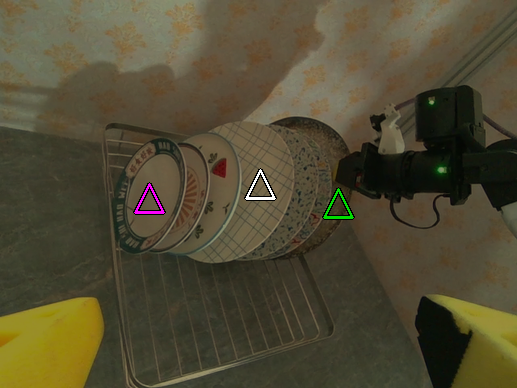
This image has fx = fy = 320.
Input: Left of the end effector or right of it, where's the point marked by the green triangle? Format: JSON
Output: {"estimate": "right"}
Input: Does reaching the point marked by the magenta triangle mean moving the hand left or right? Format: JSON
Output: {"estimate": "left"}
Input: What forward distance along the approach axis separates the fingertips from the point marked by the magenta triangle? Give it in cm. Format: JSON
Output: {"estimate_cm": 36.3}
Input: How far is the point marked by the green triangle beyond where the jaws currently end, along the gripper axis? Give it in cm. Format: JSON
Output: {"estimate_cm": 39.6}
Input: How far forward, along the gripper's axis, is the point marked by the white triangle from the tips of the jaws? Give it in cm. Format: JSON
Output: {"estimate_cm": 39.5}
